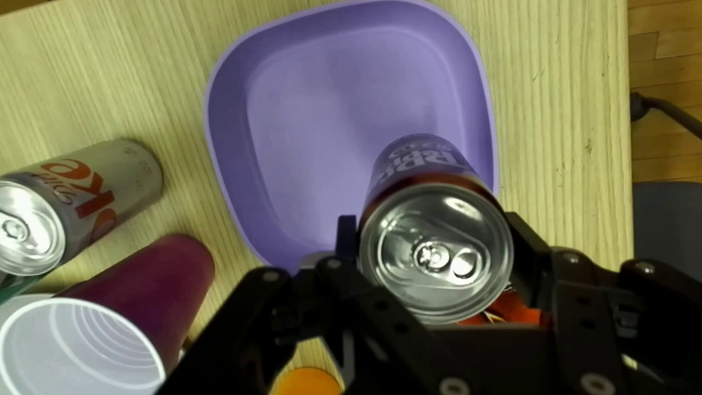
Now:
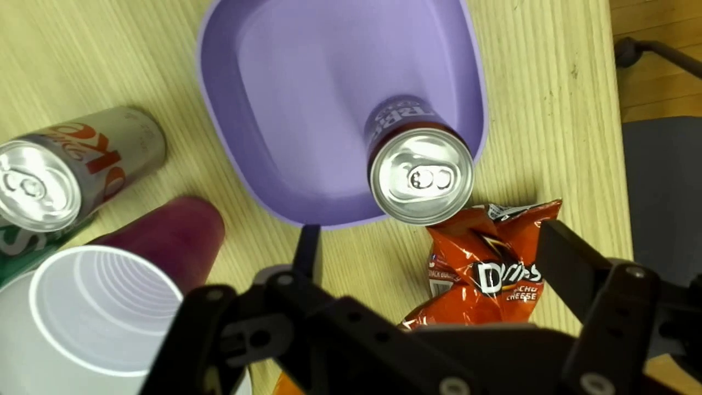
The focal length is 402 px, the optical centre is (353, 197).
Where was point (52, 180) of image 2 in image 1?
[38, 223]
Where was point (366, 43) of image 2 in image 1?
[379, 98]
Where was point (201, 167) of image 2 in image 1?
[196, 205]
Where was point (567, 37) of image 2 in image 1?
[584, 112]
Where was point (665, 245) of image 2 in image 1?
hidden
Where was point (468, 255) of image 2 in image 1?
hidden
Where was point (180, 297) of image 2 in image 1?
[158, 358]
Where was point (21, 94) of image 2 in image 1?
[19, 116]
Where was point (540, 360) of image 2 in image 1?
on the gripper
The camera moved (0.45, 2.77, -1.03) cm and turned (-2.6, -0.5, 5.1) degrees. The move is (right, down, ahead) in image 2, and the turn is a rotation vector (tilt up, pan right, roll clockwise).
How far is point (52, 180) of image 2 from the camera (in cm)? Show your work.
Same point in image 1: (38, 223)
Lens distortion: small
Corrected for the turn = (38, 223) rotated by (2.6, 0.5, -5.1) degrees = (47, 232)
Shift in y = 232 - 180 = 52 px
Pixels from centre = 232 - 197 = 35 px
Depth = (focal length * move down - pixels from centre * move ahead) / shift = (402 * 2.77 - 35 * (-1.03)) / 52 = (1113.54 - (-36.05)) / 52 = 1149.59 / 52 = 22.1 cm
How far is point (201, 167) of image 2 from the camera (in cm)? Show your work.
Same point in image 1: (196, 205)
Lens distortion: small
Corrected for the turn = (196, 205) rotated by (2.6, 0.5, -5.1) degrees = (201, 200)
Shift in y = 200 - 167 = 33 px
Pixels from centre = 200 - 197 = 3 px
Depth = (focal length * move down - pixels from centre * move ahead) / shift = (402 * 2.77 - 3 * (-1.03)) / 33 = (1113.54 - (-3.09)) / 33 = 1116.63 / 33 = 33.8 cm
